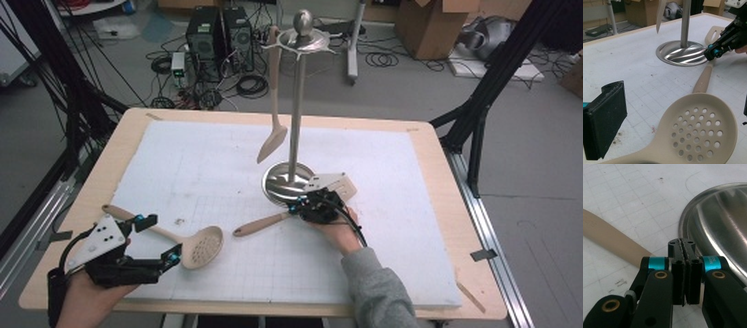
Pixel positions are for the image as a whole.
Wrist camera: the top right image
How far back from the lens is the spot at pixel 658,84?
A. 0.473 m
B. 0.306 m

B

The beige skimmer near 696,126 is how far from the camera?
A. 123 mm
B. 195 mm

B

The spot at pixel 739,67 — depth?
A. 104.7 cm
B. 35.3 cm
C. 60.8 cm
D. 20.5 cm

B

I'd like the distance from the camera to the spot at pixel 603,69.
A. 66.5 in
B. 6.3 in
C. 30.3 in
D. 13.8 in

D

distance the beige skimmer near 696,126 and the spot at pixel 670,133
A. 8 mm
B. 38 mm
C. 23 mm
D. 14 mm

B

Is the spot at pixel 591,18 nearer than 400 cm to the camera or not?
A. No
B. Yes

B

